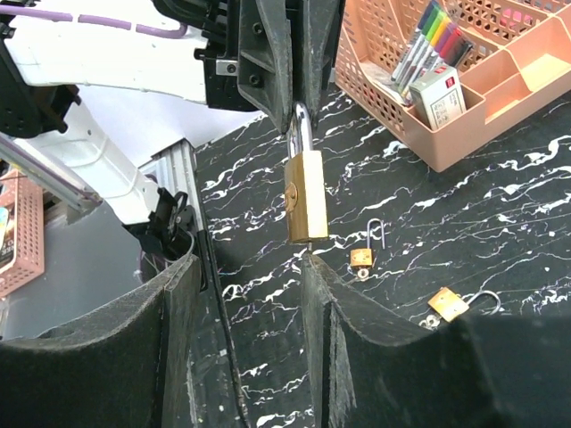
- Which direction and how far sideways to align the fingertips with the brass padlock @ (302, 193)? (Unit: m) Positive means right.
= +0.024
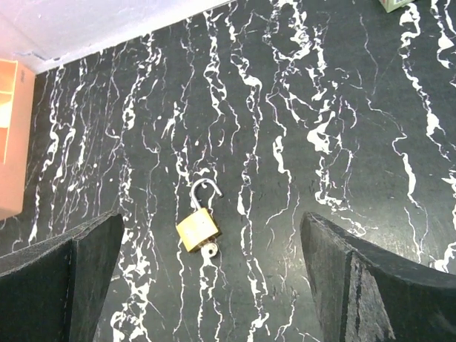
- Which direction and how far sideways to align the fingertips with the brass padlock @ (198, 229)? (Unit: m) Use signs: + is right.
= -0.026
